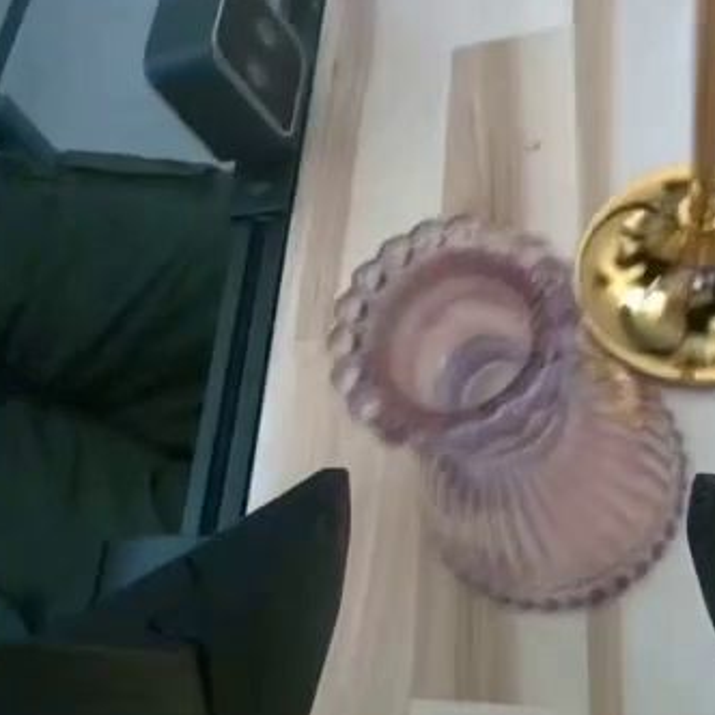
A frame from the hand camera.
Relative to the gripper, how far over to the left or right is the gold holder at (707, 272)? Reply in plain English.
The left/right gap between the gripper fingers and the gold holder at (707, 272) measures 5.4 cm to the right.
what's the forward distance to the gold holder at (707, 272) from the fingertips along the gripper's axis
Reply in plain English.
For the fingertips to be even with the gold holder at (707, 272), the arm must advance 8.3 cm.
